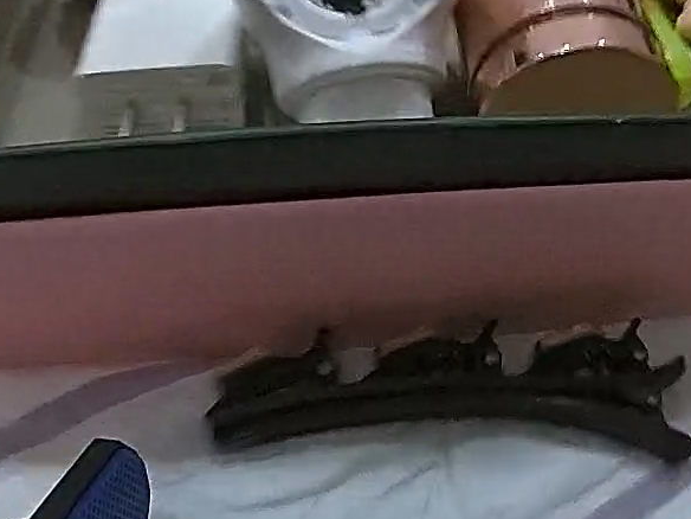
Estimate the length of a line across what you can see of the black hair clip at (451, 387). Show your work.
Actual size ≈ 8.4 cm
Opposite edges: (221, 380), (664, 394)
Size in pixels = √((664 − 221)² + (394 − 380)²) = 443 px
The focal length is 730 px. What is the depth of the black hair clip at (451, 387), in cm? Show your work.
Distance = focal length × actual size ÷ size in pixels = 730 × 8.4 ÷ 443 = 13.8 cm
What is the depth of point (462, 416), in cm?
13.5
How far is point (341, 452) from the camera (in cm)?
12.9
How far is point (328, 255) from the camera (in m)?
0.116
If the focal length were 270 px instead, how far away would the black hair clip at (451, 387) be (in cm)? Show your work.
Distance = focal length × actual size ÷ size in pixels = 270 × 8.4 ÷ 443 = 5.1 cm
